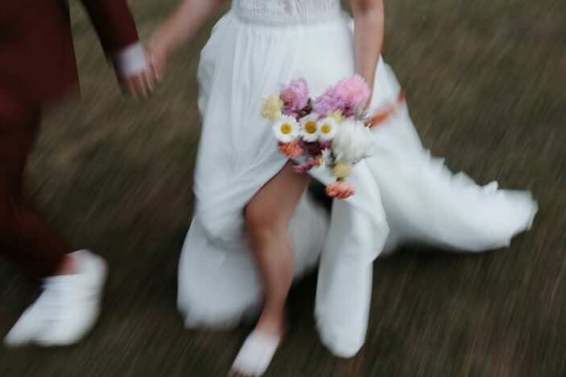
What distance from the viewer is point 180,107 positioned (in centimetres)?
411

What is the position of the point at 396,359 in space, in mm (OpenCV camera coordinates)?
(397, 597, 2537)

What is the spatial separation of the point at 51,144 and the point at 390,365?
2.23 meters

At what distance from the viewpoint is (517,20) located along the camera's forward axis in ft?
16.8

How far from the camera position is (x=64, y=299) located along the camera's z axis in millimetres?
2607

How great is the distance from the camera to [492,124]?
3.87 meters

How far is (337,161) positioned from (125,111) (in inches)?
92.1

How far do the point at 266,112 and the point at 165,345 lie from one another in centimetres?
103

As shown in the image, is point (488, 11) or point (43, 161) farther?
point (488, 11)

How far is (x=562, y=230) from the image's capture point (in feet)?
10.1

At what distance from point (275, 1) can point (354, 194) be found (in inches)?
26.2

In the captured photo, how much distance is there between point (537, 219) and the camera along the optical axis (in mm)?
3147

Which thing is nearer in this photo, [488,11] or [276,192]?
[276,192]

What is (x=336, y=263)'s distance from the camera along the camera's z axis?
96.5 inches

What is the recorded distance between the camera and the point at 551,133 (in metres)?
3.78

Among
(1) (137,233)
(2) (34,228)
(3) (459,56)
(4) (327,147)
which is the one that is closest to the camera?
(4) (327,147)

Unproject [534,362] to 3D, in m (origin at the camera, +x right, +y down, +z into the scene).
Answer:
(0.87, 0.60, 2.51)

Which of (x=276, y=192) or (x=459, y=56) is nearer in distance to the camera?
(x=276, y=192)

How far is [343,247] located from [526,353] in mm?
761

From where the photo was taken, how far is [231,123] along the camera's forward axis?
94.5 inches

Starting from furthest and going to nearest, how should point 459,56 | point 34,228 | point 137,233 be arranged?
point 459,56, point 137,233, point 34,228

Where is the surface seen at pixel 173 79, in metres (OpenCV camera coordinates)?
(-0.68, -0.67, 4.41)

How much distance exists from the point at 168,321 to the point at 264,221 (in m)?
0.66
